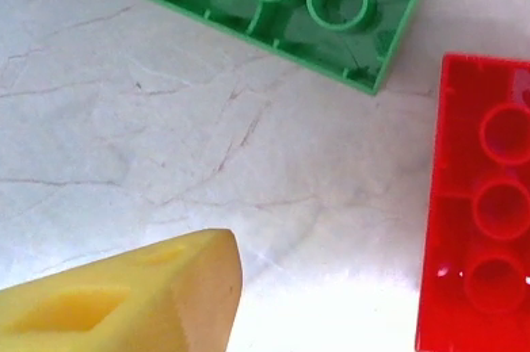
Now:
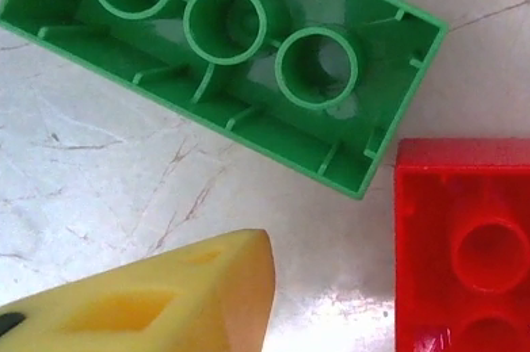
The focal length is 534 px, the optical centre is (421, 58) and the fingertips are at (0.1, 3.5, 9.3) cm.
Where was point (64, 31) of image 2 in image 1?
out of view
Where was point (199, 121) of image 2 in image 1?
[253, 42]
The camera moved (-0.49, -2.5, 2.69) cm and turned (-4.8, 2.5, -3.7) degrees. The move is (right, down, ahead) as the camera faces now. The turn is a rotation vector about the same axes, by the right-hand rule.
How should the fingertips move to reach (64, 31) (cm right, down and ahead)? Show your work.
Same point in image 1: out of view, so can't triangulate
Depth by eye ≈ 8.5 cm
Right of the camera = (x - centre x) * depth / focal length = (64 - 421) * 8.5 / 534 = -5.7 cm
Down from the camera = (y - centre y) * depth / focal length = (31 - 58) * 8.5 / 534 = -0.4 cm
From the fingertips = (right, down, depth) - fingertips = (-5.7, -0.4, 8.5) - (0.1, 3.5, 9.3) = (-5.8, -3.9, -0.8) cm
If I closed now, would that point be between the fingertips? no
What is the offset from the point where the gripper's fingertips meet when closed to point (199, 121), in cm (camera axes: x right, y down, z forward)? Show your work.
Same point in image 1: (253, 42)
Lens distortion: small
With the camera's turn undone = (253, 42) rotated by (4.8, -2.5, 3.7) degrees = (229, -15)
Parallax in y = -15 - 121 = -136 px
Pixels from centre = -15 - 58 = -73 px
Depth = (focal length * move down - pixels from centre * move ahead) / parallax = (534 * (-2.5) - (-73) * 2.69) / (-136) = (-1335 - (-196.37)) / (-136) = -1138.63 / (-136) = 8.4 cm
Right of the camera = (x - centre x) * depth / focal length = (199 - 421) * 8.4 / 534 = -3.5 cm
Down from the camera = (y - centre y) * depth / focal length = (121 - 58) * 8.4 / 534 = 1.0 cm
From the fingertips = (right, down, depth) - fingertips = (-3.5, 1.0, 8.4) - (0.1, 3.5, 9.3) = (-3.6, -2.5, -0.9) cm
If I closed now, would that point be between the fingertips? no
